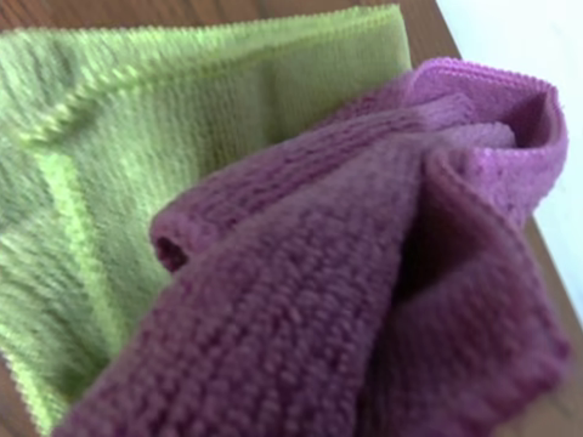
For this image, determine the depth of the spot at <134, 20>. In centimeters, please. The camera is 15.9 centimeters from the spot at <134, 20>.
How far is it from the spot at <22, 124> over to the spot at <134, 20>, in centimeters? The distance is about 7.6 centimeters.
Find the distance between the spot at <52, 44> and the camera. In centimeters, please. Around 11.1 centimeters.
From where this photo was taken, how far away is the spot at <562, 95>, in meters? 0.258 meters from the camera.
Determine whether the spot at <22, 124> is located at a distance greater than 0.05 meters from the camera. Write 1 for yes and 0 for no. 1
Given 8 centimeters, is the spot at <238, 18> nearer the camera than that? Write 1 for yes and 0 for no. 0
